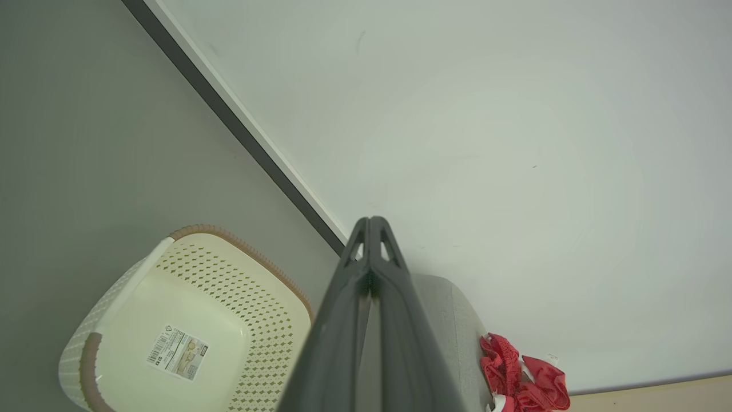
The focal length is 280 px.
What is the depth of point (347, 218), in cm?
76.8
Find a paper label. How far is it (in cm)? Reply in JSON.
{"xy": [179, 351], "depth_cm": 42.2}
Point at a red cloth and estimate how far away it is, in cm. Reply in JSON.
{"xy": [540, 395], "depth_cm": 53.9}
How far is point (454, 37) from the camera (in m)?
0.448
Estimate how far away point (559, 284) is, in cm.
83.1
